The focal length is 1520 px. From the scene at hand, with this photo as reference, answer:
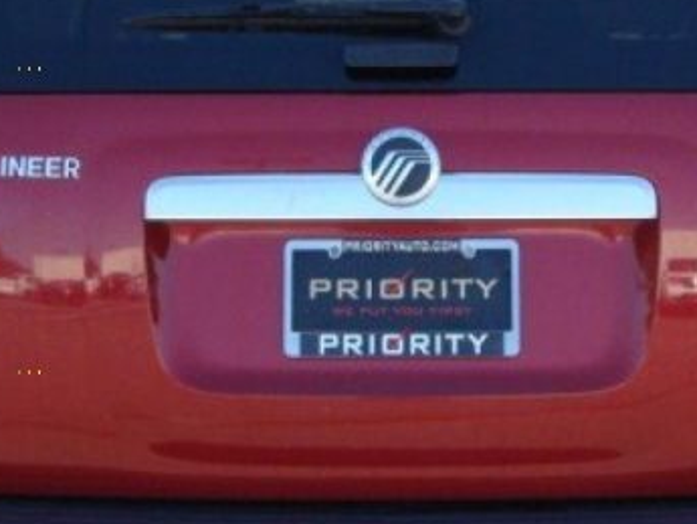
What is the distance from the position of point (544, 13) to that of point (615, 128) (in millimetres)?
234

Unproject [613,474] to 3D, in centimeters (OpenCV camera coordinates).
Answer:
(42, 34, 242)

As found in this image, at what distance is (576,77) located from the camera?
2405mm

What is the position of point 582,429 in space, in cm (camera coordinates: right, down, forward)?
(37, 27, 239)

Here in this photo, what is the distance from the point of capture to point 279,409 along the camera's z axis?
240 cm

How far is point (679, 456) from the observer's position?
2.41 m

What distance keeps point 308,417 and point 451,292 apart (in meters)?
0.30

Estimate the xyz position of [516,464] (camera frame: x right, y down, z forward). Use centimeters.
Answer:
(27, 32, 241)

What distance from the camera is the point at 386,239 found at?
2.38 meters

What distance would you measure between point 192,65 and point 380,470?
0.71 m

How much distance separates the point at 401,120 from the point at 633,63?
0.39m

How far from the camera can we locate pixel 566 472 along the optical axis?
2.41 metres

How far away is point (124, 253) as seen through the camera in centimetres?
241

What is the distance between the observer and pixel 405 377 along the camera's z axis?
240 centimetres

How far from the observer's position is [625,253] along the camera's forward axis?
2388mm

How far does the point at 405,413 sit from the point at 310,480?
19 cm

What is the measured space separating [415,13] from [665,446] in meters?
0.79

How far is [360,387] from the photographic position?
2.39m
